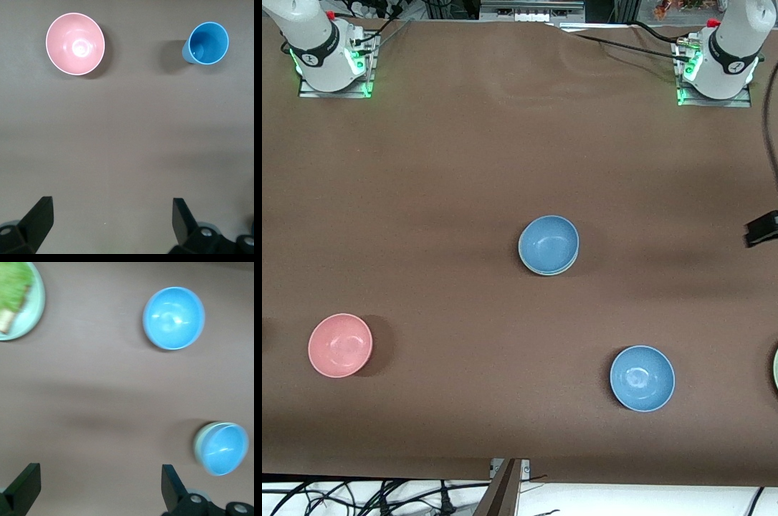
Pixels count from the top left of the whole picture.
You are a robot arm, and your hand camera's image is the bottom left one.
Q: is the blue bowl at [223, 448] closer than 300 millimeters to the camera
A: Nope
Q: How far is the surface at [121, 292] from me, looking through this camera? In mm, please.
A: 487 millimeters
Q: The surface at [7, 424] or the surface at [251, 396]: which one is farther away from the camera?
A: The surface at [251, 396]
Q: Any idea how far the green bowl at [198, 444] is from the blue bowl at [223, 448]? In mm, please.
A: 98 millimeters
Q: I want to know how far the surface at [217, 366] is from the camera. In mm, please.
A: 557 millimeters
